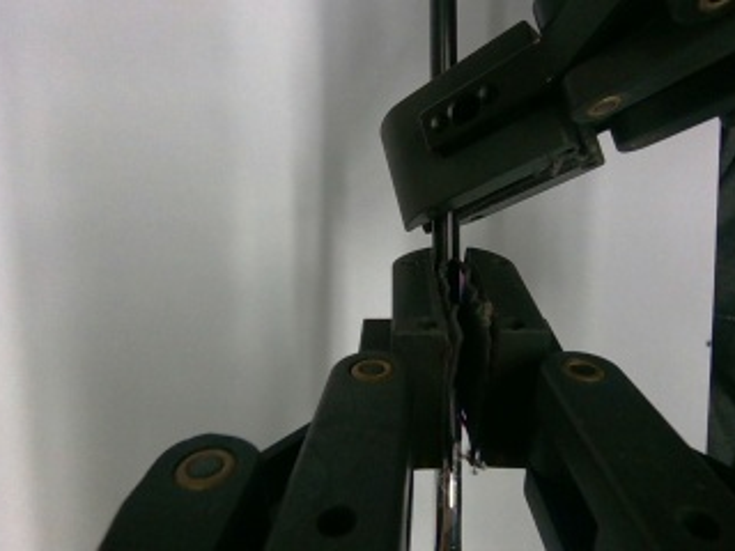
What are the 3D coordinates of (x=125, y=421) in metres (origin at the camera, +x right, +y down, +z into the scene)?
(-0.089, 0.054, 0.190)

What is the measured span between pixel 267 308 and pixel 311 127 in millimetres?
68

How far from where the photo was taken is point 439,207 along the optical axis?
8.4cm

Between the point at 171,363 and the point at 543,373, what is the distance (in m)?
0.15

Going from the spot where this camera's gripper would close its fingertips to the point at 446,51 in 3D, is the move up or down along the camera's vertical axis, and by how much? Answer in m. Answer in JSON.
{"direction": "up", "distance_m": 0.047}

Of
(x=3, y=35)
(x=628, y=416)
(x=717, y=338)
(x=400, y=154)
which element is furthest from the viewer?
(x=717, y=338)

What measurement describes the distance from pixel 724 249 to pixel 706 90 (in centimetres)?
22.6

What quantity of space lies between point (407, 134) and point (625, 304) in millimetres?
148

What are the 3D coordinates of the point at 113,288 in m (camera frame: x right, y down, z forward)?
(-0.090, 0.004, 0.184)

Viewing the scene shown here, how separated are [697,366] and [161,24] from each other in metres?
0.24

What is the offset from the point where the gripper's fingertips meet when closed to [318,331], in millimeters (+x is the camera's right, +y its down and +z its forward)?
(-36, 13, 76)

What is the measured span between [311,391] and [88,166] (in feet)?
0.37

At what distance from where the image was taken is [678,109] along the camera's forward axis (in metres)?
0.09

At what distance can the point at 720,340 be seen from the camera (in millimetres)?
261

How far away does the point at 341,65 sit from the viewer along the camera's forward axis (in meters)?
0.18

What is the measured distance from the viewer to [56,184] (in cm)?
18.0

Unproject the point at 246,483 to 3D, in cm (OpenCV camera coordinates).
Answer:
(-1.3, 2.3, 5.6)

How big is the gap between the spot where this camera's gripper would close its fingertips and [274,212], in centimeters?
9.2

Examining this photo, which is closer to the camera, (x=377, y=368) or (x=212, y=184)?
(x=377, y=368)

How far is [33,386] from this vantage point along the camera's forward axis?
18.7 cm

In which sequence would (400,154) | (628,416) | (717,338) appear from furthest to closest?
(717,338)
(400,154)
(628,416)

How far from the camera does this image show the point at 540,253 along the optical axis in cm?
18.8

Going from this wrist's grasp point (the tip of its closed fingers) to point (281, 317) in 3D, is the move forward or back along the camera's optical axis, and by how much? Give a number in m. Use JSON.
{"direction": "forward", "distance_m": 0.075}

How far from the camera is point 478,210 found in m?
0.09

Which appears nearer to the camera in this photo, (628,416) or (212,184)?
(628,416)

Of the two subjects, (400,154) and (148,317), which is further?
(148,317)

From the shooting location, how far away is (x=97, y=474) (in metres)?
0.19
